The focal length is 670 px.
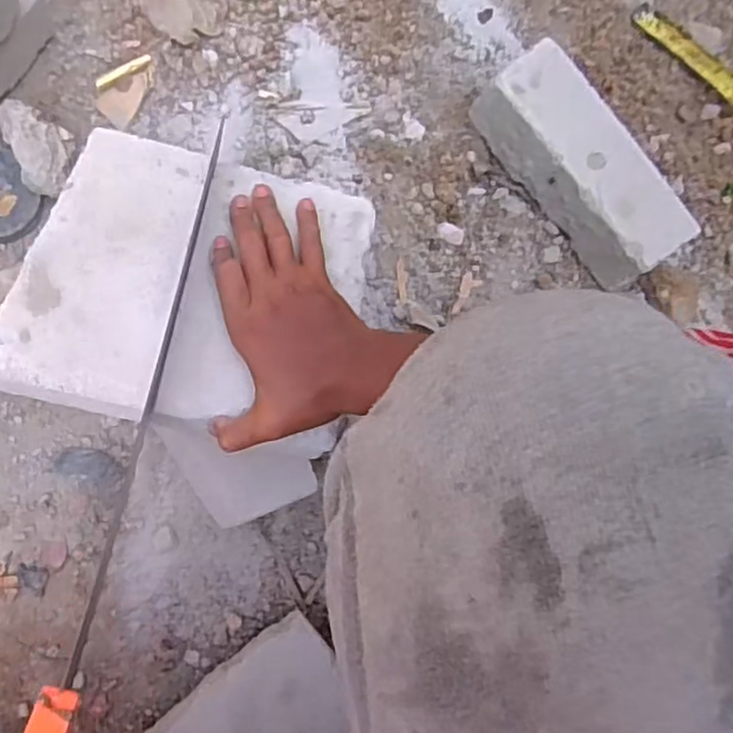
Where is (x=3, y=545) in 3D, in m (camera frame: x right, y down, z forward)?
(-0.323, 0.159, 0.547)

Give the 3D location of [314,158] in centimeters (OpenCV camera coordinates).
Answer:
(-5.5, -20.0, 66.6)

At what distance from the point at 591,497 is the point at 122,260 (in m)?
0.38

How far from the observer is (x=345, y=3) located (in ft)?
2.30

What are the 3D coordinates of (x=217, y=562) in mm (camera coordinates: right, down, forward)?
(-138, 179, 593)

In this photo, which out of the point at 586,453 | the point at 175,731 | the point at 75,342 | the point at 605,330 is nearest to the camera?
the point at 586,453

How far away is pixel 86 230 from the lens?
18.21 inches

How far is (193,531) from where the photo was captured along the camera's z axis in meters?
0.59

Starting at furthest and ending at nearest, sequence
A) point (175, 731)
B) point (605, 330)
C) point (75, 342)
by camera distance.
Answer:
point (175, 731)
point (75, 342)
point (605, 330)

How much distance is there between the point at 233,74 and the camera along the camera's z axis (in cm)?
65.6

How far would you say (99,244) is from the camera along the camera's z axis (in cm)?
46.2

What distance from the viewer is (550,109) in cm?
66.0

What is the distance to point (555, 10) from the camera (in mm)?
771

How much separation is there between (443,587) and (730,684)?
8.1 cm

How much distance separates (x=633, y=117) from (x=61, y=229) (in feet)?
1.97

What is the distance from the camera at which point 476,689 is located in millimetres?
204

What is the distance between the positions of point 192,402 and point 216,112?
1.081 feet

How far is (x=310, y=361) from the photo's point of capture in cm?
45.0

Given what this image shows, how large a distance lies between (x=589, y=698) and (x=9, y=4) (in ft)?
1.99

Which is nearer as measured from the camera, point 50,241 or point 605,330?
point 605,330

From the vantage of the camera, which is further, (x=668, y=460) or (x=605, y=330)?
(x=605, y=330)

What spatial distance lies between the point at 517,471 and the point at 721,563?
57 mm

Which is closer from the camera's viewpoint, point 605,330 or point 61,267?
point 605,330
